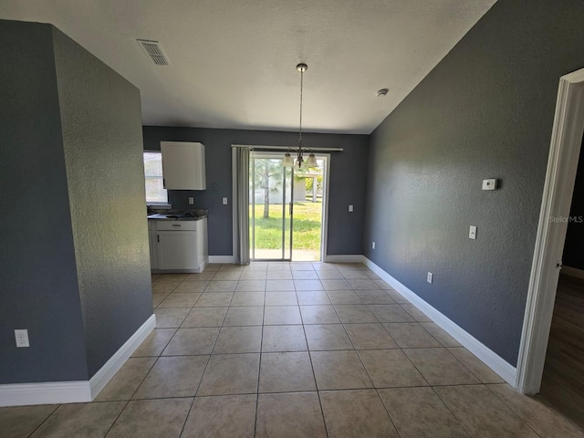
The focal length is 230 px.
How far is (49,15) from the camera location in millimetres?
1776

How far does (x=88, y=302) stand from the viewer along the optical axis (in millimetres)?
1494

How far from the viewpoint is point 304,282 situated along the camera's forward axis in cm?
357

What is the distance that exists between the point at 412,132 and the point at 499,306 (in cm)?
213

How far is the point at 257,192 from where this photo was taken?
4.43 metres

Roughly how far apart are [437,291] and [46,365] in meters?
3.30

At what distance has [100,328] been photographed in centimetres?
160

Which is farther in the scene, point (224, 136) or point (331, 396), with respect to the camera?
point (224, 136)

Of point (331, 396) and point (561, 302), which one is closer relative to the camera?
point (331, 396)

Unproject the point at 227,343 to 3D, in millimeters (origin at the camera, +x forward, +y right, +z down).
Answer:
(2090, -583, 1130)

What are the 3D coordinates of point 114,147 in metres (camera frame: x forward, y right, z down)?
(1.74, -1.34, -0.54)

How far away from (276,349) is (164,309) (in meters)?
1.50

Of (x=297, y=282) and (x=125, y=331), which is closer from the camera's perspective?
(x=125, y=331)

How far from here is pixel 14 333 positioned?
141 centimetres

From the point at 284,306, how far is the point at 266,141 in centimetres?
287

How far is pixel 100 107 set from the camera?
5.28 ft

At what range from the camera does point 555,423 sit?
54.8 inches

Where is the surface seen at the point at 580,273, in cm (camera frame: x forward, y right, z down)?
(372, 466, 88)

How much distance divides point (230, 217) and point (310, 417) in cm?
339

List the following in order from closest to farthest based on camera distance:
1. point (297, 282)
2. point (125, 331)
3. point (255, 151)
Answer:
point (125, 331)
point (297, 282)
point (255, 151)

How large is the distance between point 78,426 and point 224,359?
876 mm

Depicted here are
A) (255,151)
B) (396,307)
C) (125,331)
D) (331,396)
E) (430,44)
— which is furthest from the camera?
(255,151)

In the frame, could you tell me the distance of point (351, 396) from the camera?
156cm
